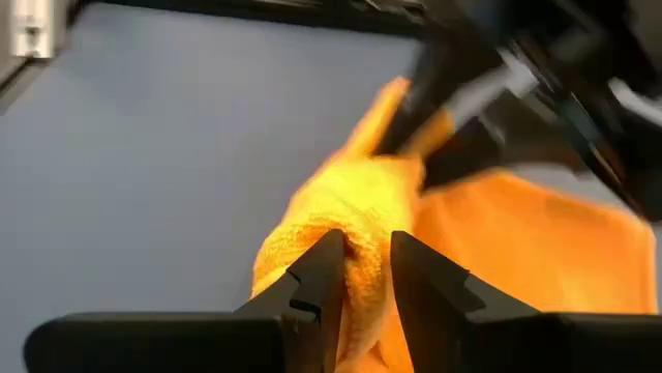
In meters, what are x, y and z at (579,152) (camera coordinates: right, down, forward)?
(0.110, -0.015, 0.146)

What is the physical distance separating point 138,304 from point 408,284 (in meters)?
0.12

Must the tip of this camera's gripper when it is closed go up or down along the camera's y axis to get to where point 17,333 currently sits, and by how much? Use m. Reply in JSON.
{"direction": "down", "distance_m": 0.037}

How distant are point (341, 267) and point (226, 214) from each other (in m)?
0.12

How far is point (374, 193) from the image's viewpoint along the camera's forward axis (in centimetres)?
12.4

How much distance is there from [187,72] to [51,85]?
0.10m

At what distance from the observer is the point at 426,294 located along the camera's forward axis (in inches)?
2.92

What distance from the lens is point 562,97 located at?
0.14 m

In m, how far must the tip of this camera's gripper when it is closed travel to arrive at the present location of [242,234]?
0.10

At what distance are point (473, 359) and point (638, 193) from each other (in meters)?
0.14

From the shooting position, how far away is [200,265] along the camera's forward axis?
0.17 meters

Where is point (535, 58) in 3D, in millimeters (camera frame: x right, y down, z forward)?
(80, -50, 130)

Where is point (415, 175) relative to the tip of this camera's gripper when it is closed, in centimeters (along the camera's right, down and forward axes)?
(2.7, -2.4, 4.1)

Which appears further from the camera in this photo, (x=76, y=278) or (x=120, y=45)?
(x=120, y=45)

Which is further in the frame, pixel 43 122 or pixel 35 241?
pixel 43 122

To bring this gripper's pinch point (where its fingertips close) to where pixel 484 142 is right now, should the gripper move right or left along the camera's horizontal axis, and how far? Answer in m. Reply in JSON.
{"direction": "right", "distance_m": 0.060}

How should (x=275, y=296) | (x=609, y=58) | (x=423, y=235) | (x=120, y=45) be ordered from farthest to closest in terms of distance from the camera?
(x=120, y=45) > (x=423, y=235) > (x=609, y=58) > (x=275, y=296)

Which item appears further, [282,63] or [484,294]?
[282,63]

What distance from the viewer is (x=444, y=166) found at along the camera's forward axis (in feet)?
0.53

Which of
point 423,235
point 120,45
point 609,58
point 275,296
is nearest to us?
point 275,296

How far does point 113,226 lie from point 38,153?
77mm

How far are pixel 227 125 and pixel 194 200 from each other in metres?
0.08

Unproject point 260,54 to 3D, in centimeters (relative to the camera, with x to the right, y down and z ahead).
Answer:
(-7.2, -13.6, 34.2)

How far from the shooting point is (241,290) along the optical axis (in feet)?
0.53

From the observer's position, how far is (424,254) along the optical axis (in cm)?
8.4

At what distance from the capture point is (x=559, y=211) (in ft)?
0.67

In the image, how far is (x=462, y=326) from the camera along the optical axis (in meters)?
0.06
